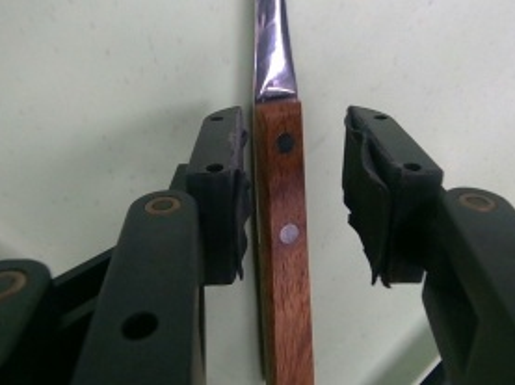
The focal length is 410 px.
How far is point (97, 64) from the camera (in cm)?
9.7
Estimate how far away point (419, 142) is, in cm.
13.8
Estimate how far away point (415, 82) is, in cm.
13.1
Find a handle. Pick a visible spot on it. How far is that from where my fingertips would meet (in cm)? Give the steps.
Where the fingertips would meet: at (285, 144), depth ≈ 10.8 cm
Handle: at (283, 218), depth ≈ 10.3 cm
Forward = object depth - fingertip depth = 10.3 - 10.8 = -0.5 cm
Right of the fingertips ≈ -0.1 cm
Down from the fingertips ≈ 1.9 cm
Distance = √(forward² + right² + down²) = √((-0.5)² + (-0.1)² + 1.9²) = 2.0 cm
